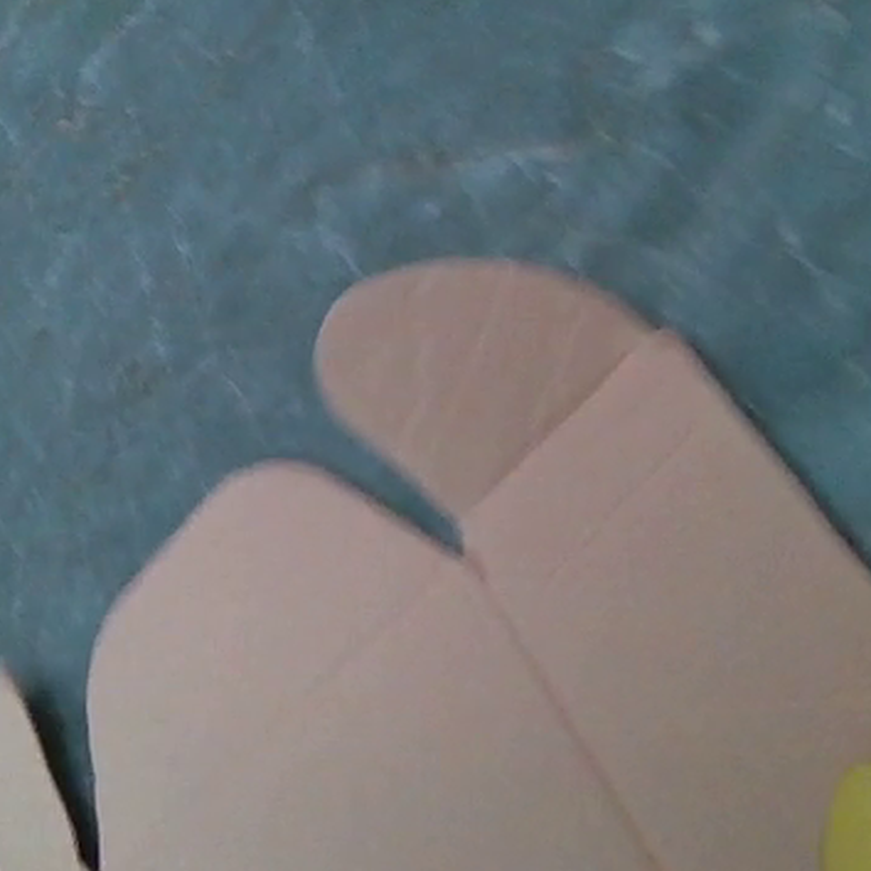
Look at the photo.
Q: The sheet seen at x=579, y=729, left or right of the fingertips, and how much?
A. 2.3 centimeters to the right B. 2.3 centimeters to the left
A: A
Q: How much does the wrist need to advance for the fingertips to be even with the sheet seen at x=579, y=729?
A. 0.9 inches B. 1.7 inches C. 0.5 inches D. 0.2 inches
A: A
